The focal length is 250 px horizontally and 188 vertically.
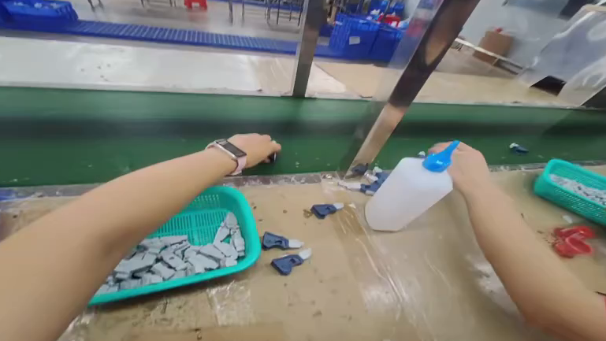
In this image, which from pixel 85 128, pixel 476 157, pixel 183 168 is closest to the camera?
pixel 183 168

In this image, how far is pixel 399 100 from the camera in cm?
32.1

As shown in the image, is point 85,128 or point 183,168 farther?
point 85,128

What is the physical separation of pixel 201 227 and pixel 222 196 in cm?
6.5

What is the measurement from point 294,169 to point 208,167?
202 millimetres

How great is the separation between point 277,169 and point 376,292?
12.01 inches

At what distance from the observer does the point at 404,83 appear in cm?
31.1

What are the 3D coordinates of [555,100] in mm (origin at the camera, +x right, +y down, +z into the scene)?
(1197, -434, 1221)

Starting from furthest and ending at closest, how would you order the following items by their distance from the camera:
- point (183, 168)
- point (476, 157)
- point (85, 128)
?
point (85, 128) > point (476, 157) > point (183, 168)

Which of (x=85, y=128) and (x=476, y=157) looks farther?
(x=85, y=128)

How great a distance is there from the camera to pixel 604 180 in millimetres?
575

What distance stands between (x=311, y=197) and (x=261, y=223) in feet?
0.336

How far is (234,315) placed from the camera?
26.2 cm

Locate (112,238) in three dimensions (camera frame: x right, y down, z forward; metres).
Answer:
(-0.141, 0.067, 0.182)

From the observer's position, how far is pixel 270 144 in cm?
44.2

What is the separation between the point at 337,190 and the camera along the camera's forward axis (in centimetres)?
44.4

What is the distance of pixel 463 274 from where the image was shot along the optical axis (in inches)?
13.77

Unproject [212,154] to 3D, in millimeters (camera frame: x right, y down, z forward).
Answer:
(-113, -25, 319)

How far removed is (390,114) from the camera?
0.331 metres

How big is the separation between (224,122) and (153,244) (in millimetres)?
462

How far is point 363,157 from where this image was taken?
19.75 inches

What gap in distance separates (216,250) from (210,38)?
400.5cm
